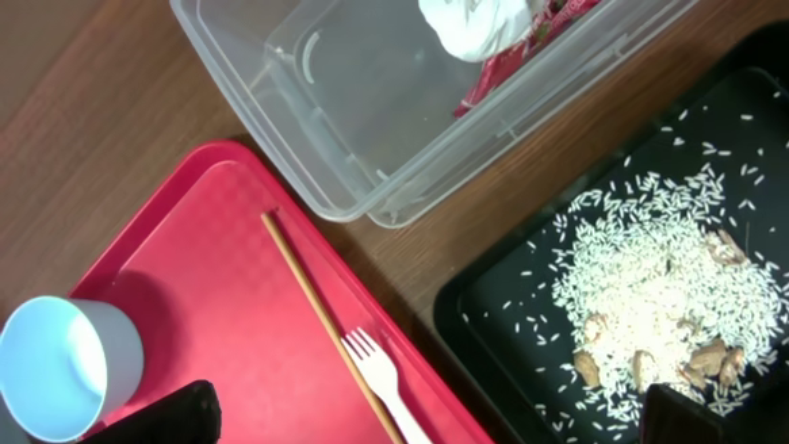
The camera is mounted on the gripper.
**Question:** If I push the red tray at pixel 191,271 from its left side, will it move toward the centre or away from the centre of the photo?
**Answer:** toward the centre

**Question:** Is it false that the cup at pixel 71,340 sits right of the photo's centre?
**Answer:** yes

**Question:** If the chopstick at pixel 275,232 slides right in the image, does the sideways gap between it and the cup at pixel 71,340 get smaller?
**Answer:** no

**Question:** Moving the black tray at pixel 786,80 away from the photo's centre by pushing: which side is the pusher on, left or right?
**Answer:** left

